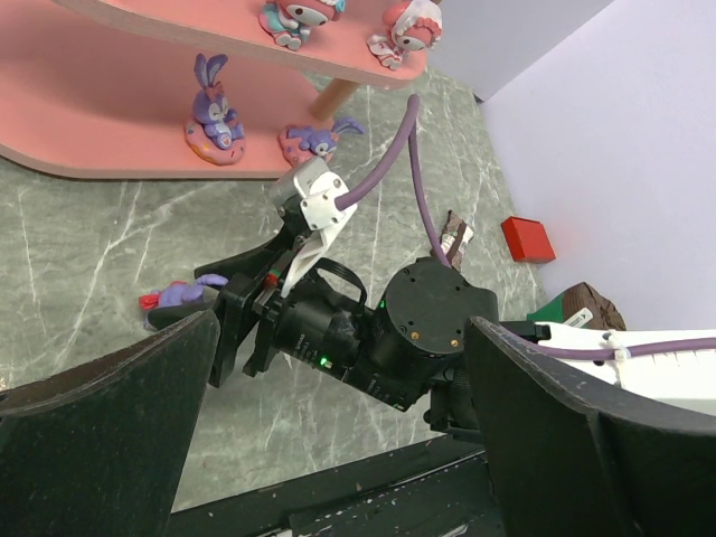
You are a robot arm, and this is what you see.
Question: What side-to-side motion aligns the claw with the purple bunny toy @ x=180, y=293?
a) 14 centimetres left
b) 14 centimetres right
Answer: a

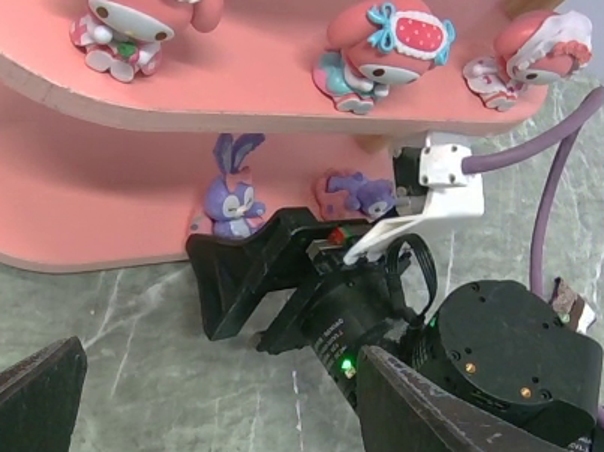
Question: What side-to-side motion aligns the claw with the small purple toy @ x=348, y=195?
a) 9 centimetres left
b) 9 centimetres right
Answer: b

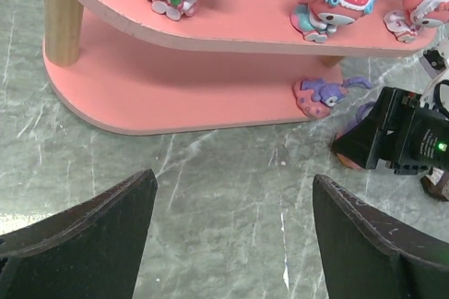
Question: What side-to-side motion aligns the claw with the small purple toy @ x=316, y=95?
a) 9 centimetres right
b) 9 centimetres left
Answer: a

